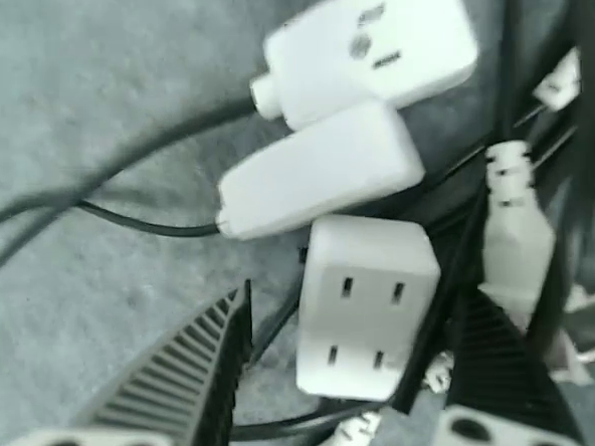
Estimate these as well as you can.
**Question:** From the camera's point of view, which is nearer: point column 445, row 137 or point column 550, row 326?
**Answer:** point column 550, row 326

**Question:** Is point column 97, row 190 or is point column 408, row 254 the farther one from the camera?
**Answer:** point column 97, row 190

**Question:** Is the plug at pixel column 516, row 237 in front of point column 116, row 406, as seen from the camera? (yes/no)
**Answer:** no

**Question:** Point column 59, row 116 vs point column 484, row 274: is the first one farther from the camera? (yes/no)
**Answer:** yes

**Question:** What's the z-distance of the white twin-outlet socket at pixel column 366, row 302 from the camera?
**Answer:** 11.6 cm

